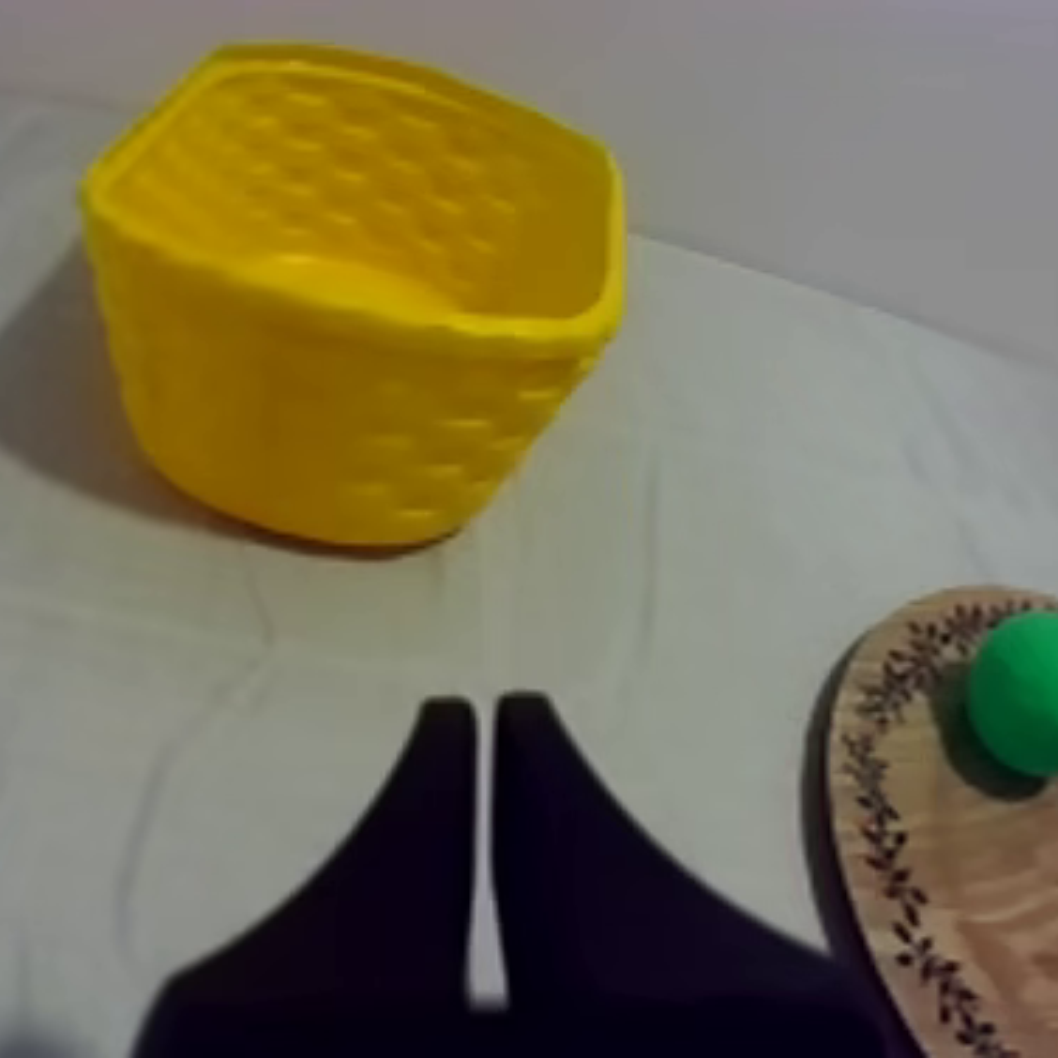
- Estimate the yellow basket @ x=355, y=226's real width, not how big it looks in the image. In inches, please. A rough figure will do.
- 7 in
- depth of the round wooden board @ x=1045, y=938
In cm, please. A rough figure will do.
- 35 cm
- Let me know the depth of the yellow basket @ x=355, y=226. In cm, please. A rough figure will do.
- 53 cm
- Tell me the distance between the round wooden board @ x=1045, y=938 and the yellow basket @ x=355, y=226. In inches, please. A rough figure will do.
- 18 in
